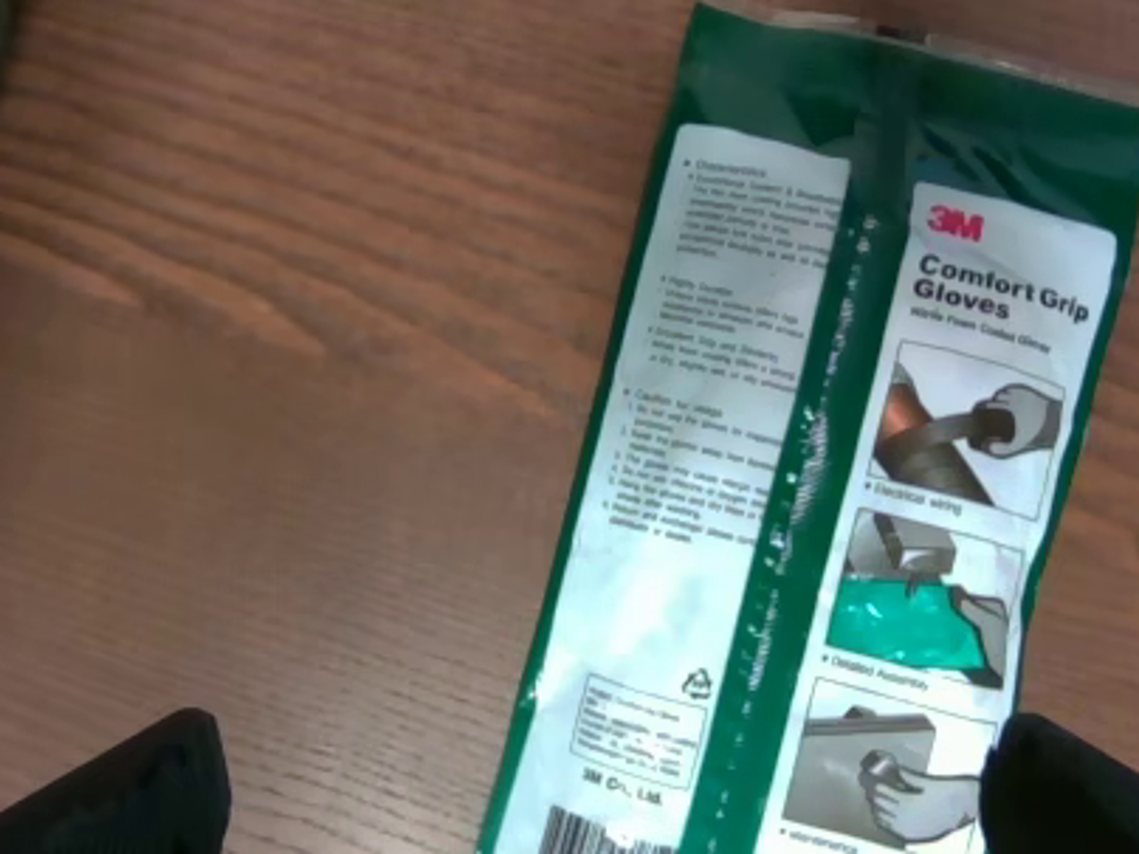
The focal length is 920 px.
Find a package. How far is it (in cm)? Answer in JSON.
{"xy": [892, 209], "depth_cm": 25.6}
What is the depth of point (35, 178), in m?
0.282
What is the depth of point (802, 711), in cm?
24.6
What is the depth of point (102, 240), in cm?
28.0
